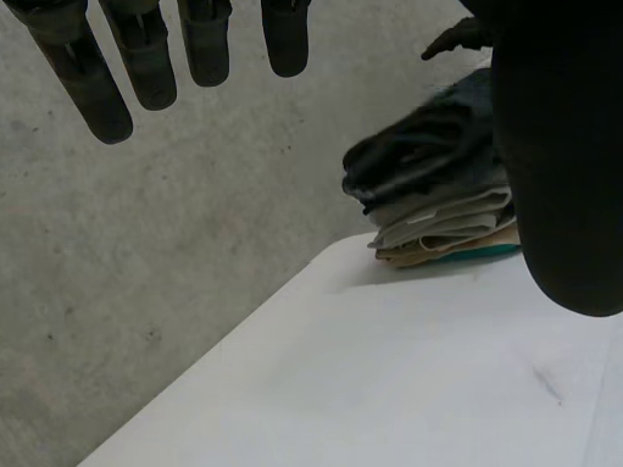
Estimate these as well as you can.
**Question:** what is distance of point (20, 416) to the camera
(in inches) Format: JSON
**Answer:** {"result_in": 21.2}

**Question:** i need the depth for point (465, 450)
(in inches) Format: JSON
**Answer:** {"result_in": 13.1}

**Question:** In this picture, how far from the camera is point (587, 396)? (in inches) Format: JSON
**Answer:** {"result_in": 13.0}

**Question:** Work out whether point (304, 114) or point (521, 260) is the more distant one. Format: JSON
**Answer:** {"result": "point (304, 114)"}

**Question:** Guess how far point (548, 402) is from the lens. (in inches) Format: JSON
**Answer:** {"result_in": 13.4}

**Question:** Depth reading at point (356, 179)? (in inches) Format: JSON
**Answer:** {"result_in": 23.7}

